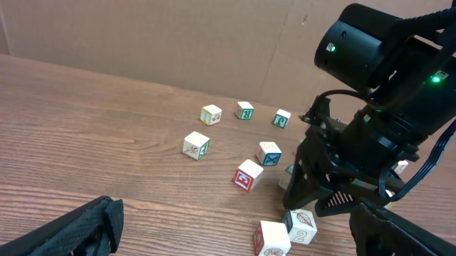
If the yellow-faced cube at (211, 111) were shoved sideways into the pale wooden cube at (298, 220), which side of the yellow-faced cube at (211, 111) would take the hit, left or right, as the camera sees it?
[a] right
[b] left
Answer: [a]
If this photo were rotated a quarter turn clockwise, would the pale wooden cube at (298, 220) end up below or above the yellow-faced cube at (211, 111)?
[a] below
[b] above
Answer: [a]
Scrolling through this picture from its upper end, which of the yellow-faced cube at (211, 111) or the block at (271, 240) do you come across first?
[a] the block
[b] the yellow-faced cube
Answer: [b]
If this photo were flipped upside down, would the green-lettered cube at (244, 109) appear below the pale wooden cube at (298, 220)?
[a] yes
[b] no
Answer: [a]
